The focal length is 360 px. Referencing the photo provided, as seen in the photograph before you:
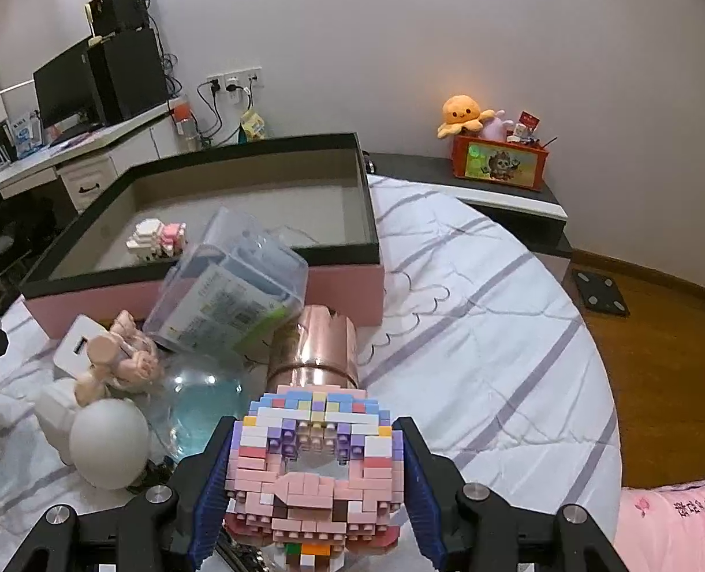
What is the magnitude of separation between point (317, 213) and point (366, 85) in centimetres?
112.7

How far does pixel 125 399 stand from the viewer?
144mm

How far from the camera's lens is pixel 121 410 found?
0.13 meters

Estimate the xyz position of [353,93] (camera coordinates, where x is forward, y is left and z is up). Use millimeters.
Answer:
(1236, -23, 750)

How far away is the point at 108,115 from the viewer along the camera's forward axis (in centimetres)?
101.5

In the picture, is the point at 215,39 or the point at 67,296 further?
the point at 215,39

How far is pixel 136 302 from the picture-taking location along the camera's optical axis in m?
0.21

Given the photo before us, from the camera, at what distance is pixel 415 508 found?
79 millimetres

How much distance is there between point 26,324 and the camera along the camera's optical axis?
23.6 cm

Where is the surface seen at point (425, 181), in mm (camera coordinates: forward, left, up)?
(1141, -247, 350)

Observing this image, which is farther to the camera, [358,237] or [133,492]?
[358,237]

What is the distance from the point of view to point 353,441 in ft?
0.30

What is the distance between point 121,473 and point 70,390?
5.4 cm

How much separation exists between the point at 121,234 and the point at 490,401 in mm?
391

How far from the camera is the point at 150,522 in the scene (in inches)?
2.06

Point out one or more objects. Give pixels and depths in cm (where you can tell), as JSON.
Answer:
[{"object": "clear globe", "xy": [201, 402]}, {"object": "clear plastic container", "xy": [234, 288]}, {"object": "copper cylinder", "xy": [315, 352], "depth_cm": 16.3}, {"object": "striped quilt", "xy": [482, 346], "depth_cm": 20.8}, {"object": "doll", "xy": [125, 352], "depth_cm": 15.1}, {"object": "white power bank", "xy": [75, 349], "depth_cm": 16.1}]

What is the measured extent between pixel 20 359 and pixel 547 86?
62.48 inches

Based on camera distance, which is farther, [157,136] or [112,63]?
[157,136]
